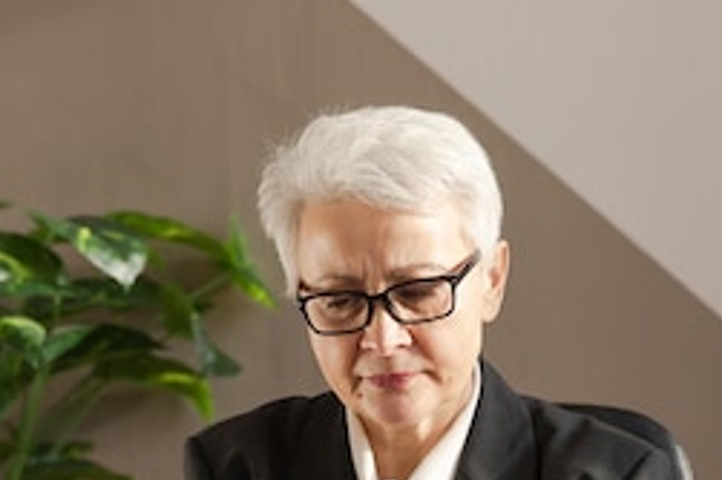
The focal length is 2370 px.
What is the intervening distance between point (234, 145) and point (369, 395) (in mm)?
1647

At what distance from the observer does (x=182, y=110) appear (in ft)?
13.1

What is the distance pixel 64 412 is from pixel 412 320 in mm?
1662

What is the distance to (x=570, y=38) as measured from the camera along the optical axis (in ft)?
12.6

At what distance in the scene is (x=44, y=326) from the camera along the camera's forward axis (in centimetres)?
383

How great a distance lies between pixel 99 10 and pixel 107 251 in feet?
1.99

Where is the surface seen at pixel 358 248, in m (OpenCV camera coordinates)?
(0.00, 0.01, 2.38)

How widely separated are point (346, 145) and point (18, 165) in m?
1.76

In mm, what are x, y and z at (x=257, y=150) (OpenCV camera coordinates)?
(-172, -148, 3973)

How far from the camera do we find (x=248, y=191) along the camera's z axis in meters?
3.99

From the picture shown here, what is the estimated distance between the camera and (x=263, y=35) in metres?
3.98

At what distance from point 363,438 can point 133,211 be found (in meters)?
1.63

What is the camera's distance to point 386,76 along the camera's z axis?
394cm

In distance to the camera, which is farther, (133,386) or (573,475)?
(133,386)

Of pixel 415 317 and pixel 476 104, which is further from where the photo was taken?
pixel 476 104

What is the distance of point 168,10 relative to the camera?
4.02 metres

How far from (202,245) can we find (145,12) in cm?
47

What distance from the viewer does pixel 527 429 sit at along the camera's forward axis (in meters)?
2.41

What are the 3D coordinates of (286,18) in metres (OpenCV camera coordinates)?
(-0.12, -0.37, 3.97)

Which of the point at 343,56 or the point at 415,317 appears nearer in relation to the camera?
the point at 415,317

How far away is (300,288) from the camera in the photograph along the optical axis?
2420 mm
